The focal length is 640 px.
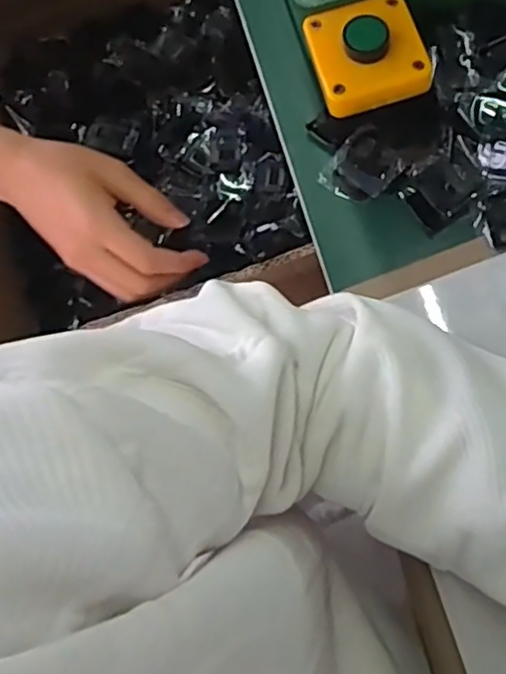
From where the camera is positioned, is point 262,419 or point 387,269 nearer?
point 262,419

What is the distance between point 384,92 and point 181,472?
250 millimetres

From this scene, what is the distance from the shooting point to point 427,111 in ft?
1.254

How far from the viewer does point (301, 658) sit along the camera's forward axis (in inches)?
11.83

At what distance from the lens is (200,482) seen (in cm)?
24.5

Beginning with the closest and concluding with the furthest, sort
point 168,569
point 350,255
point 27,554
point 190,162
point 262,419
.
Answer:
point 27,554 < point 168,569 < point 262,419 < point 350,255 < point 190,162

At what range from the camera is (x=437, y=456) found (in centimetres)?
29.3

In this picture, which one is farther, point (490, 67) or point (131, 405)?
point (490, 67)

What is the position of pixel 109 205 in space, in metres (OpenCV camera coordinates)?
(-0.094, -0.092, 0.445)

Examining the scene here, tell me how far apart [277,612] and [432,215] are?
0.232 meters

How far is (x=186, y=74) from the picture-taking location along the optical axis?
641 mm

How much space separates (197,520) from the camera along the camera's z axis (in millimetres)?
247

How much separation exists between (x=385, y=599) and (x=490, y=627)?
3.84 inches

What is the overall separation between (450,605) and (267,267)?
227mm

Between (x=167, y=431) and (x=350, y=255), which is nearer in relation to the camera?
(x=167, y=431)

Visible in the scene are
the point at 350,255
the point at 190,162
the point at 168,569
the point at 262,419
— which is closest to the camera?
the point at 168,569

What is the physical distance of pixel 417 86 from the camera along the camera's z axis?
361 mm

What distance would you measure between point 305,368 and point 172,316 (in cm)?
7.1

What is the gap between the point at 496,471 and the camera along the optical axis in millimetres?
281

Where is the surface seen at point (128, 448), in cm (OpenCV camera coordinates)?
(-3.7, 3.2, 22.5)

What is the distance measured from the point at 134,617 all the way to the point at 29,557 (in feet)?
0.112

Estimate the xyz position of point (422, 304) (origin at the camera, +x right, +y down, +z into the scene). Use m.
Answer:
(0.102, -0.020, 0.371)

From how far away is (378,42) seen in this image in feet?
1.152
